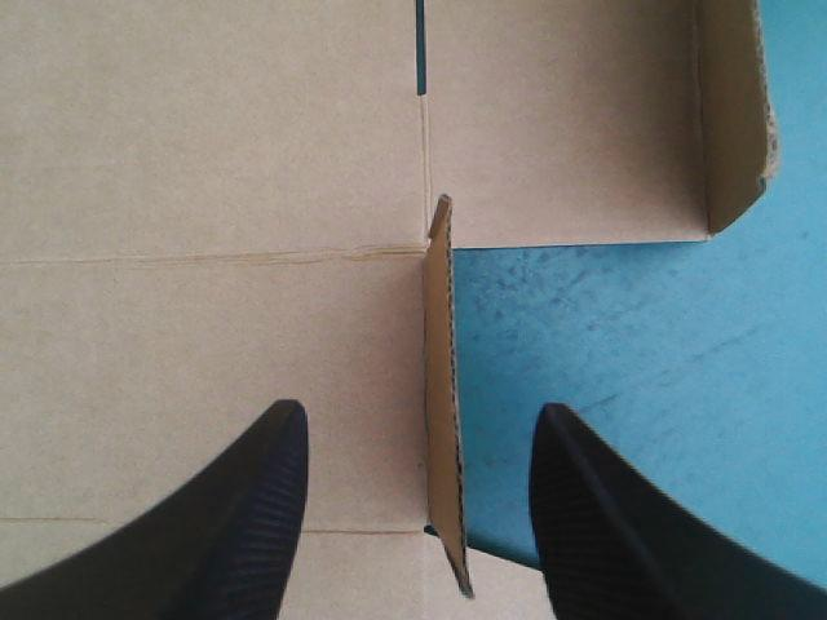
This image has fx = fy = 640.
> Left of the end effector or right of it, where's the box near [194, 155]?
left
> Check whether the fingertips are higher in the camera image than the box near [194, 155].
no
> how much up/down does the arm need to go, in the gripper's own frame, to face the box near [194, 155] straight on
30 millimetres up
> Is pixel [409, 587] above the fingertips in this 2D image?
no
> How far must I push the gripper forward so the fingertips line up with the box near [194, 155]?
152 millimetres
